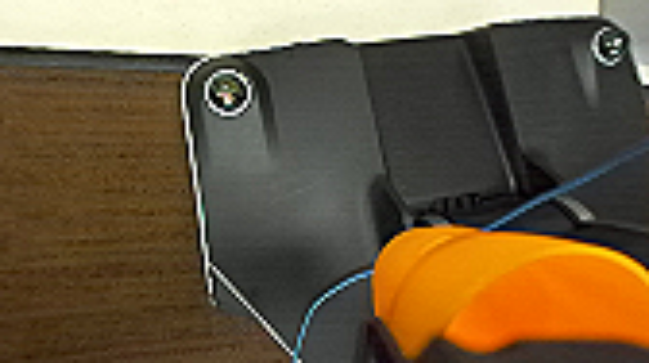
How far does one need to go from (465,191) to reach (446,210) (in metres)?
0.05

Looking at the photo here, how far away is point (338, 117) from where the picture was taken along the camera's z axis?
0.43 meters

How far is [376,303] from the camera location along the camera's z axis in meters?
0.17

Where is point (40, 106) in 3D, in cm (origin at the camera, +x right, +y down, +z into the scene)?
(-51.1, -13.6, 63.0)

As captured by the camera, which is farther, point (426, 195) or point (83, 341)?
point (83, 341)

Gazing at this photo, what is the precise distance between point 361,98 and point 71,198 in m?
0.56

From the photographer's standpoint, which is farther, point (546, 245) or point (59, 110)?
point (59, 110)

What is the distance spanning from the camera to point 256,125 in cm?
41.7

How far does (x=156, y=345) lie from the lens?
2.111 ft

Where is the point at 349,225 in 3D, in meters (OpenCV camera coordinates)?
(0.029, 0.052, 0.409)

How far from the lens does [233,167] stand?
40.6 cm

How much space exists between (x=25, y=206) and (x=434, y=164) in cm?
69.7

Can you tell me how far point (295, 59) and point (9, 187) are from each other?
0.57 metres

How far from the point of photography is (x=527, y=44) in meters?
0.50

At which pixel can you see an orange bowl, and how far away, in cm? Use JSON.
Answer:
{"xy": [511, 291], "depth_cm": 16.4}

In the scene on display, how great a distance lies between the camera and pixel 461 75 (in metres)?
0.51

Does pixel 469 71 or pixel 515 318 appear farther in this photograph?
pixel 469 71

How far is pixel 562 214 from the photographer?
0.39 meters
